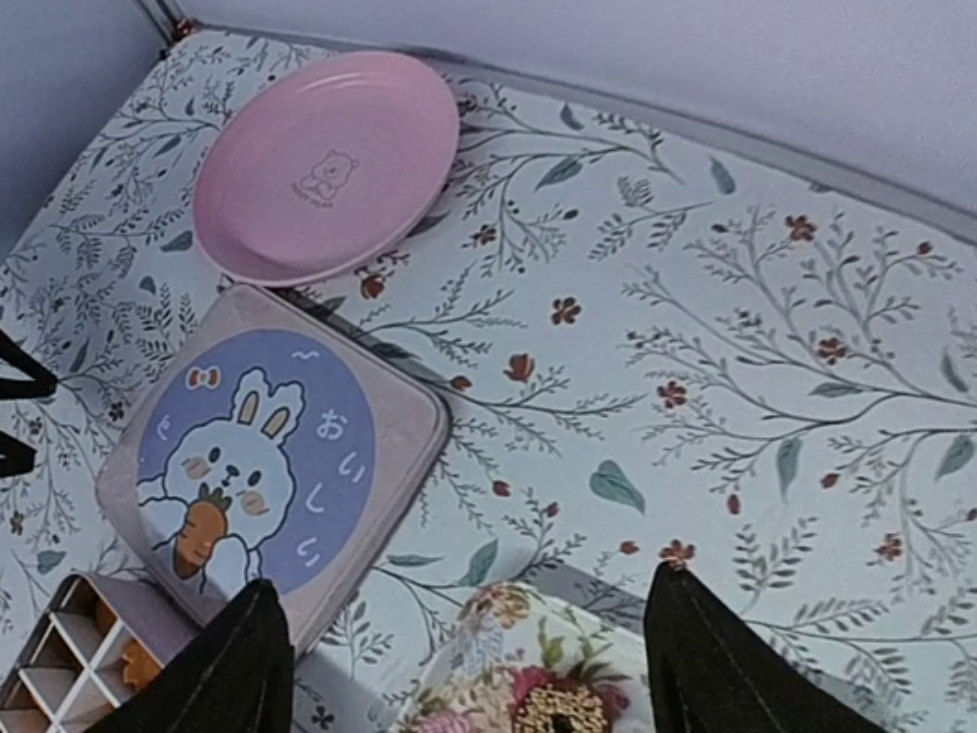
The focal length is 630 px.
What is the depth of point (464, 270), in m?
0.366
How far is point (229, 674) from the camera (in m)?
0.069
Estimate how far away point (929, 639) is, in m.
0.206
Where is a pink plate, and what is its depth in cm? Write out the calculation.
Pixel: (324, 170)
Opposite edges: (202, 247), (450, 92)
Span in pixels = √((450 - 202)² + (247 - 92)²) = 292 px
Physical span ≈ 19.6 cm
Depth = focal length · physical span / span in pixels = 630 · 19.6 / 292 = 42.3 cm
